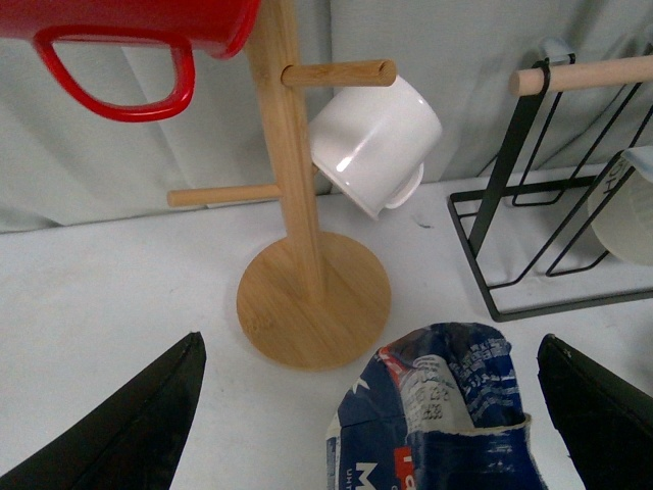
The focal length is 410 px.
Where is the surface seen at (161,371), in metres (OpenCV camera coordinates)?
(-0.033, 0.024, 0.082)

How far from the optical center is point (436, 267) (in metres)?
0.36

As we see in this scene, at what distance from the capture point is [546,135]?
0.34m

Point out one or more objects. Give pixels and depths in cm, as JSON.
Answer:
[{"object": "red mug", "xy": [134, 15], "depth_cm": 11.2}, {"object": "mug tree", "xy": [297, 204], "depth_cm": 23.0}]

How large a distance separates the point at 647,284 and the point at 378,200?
0.26 meters

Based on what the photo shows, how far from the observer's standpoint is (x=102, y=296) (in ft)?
1.19

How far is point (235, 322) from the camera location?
0.34 m

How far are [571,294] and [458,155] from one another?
0.503 ft

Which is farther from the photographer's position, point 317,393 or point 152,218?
point 152,218

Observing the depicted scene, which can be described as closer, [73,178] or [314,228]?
[314,228]

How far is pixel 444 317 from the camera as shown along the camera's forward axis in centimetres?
33.2

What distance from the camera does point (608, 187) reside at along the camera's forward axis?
26.8 cm

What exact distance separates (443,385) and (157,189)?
329 millimetres

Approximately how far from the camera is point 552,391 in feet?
0.31

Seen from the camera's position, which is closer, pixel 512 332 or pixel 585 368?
pixel 585 368

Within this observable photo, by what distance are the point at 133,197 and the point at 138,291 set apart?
0.282ft

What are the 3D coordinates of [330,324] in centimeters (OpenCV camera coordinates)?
(0.3, 5.7, 32.0)

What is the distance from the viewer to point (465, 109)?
0.32 m
